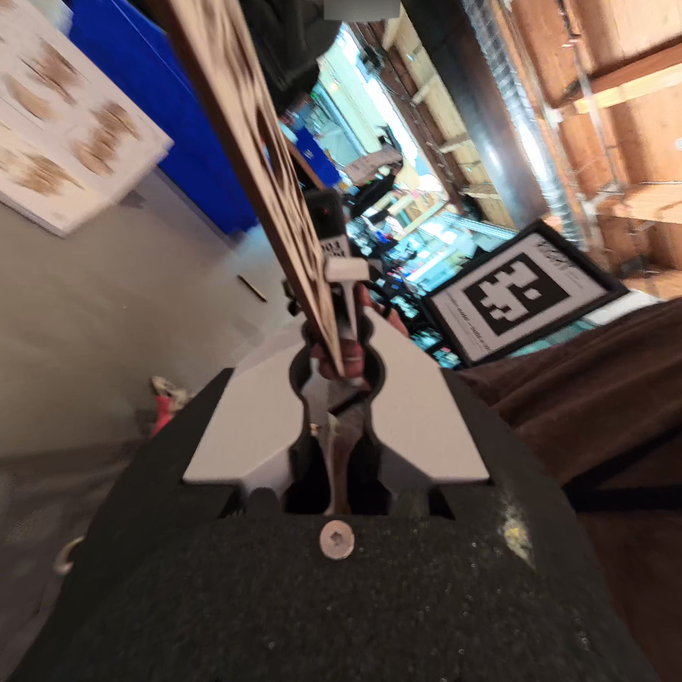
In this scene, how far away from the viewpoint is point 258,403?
0.082 metres

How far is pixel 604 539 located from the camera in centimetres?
23.2

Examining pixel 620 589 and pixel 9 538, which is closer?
pixel 9 538

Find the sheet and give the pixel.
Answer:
[258,147]

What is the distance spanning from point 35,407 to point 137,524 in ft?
0.473

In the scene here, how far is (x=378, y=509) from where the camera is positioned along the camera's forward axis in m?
0.295

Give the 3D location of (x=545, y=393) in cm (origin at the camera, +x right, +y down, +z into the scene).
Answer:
(25.0, 6.4, 35.0)

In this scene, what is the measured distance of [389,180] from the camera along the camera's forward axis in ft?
8.618

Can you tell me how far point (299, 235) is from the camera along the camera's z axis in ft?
0.365

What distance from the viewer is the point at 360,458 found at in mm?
339

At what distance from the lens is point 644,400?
27.9cm

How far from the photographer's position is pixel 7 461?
125 mm

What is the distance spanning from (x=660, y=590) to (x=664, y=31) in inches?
160.36

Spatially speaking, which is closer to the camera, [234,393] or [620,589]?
[234,393]

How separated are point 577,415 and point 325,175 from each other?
5.675 feet

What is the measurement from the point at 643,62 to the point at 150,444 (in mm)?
4232

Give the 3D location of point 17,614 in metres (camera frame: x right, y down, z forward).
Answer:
(-0.119, 0.100, 0.105)

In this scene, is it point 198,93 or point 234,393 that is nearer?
point 198,93
